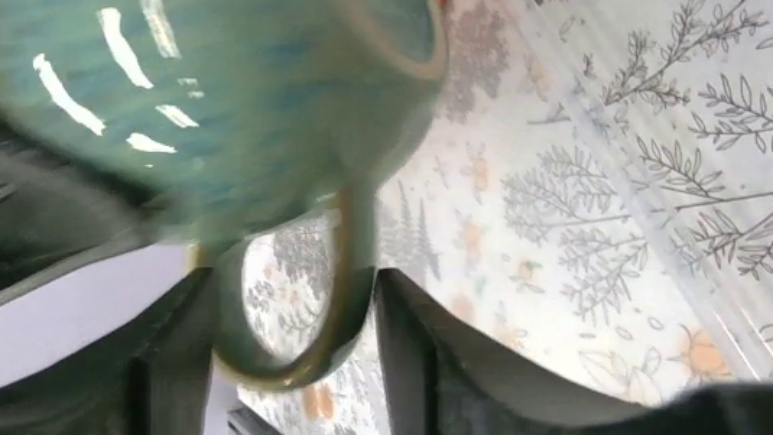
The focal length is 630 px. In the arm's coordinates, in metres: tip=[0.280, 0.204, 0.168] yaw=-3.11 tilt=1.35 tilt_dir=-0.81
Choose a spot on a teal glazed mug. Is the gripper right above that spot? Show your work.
Teal glazed mug: pixel (210, 45)
Spot straight below the gripper: (748, 250)
Offset right in the image ≈ 0.030 m (as if seen from straight overhead; perspective puts the point's pixel left of the landing spot)
Offset up in the image ≈ 0.049 m
Image right, in the arm's axes = (cos(yaw), sin(yaw)) = (cos(-3.11), sin(-3.11)) = (-1.000, -0.032)
Image up, in the arm's axes = (-sin(yaw), cos(yaw)) = (0.032, -1.000)
Move = offset right × image right + offset up × image up = 0.030 × (-1.000, -0.032) + 0.049 × (0.032, -1.000) = (-0.028, -0.050) m
Goal = tip + move = (0.280, 0.204) + (-0.028, -0.050) = (0.252, 0.154) m
Length of the move = √((-0.028)² + (-0.050)²) = 0.057 m
Lined up (within 0.02 m)? 0.057 ≥ 0.02, so no
